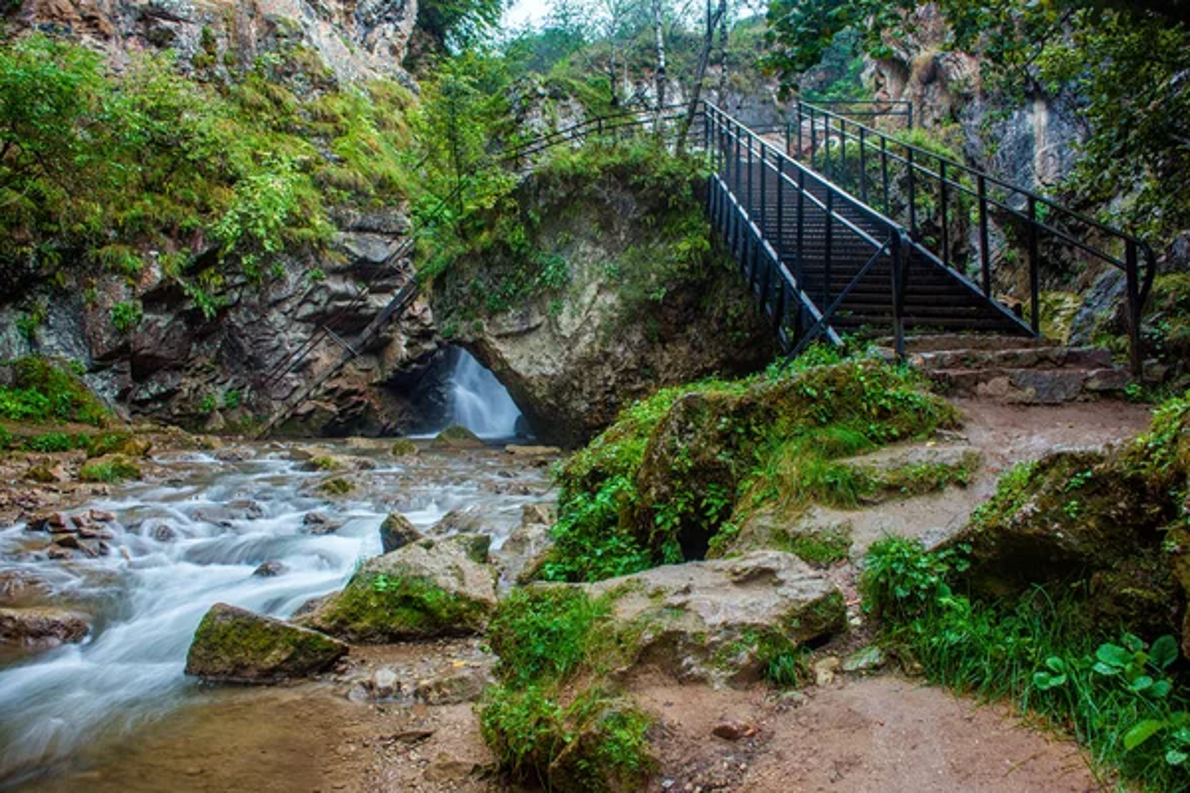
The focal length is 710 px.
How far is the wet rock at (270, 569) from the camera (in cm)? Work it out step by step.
Edges: (252, 575), (285, 565)
Physical size ≈ 30.9 cm
Size in pixels = √((285 − 252)² + (575 − 565)²) = 34 px
Distance from the camera = focal length × physical size ÷ size in pixels = 710 × 30.9 ÷ 34 = 645.3 cm
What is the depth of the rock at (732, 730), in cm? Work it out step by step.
Edges: (712, 729), (756, 734)
Physical size ≈ 14.0 cm
Size in pixels = √((756 − 712)² + (734 − 729)²) = 44 px
Distance from the camera = focal length × physical size ÷ size in pixels = 710 × 14.0 ÷ 44 = 225.9 cm
